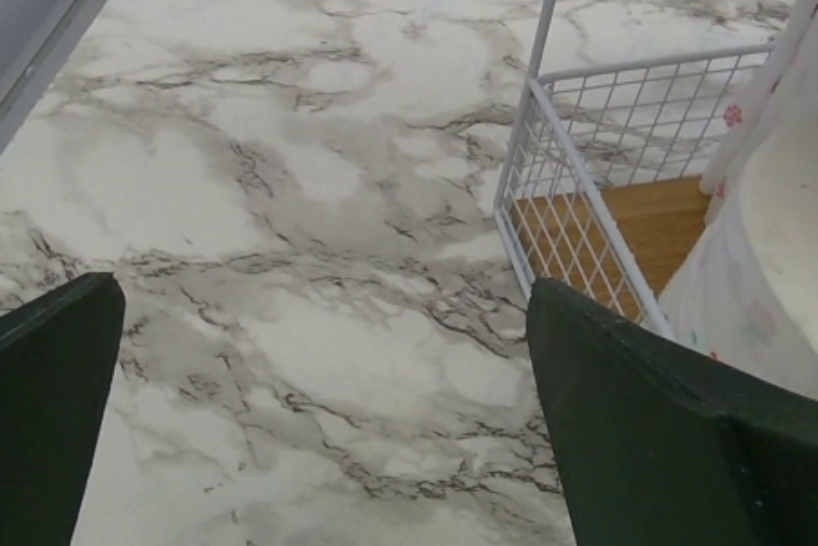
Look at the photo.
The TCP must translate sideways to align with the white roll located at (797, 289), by 4in right.
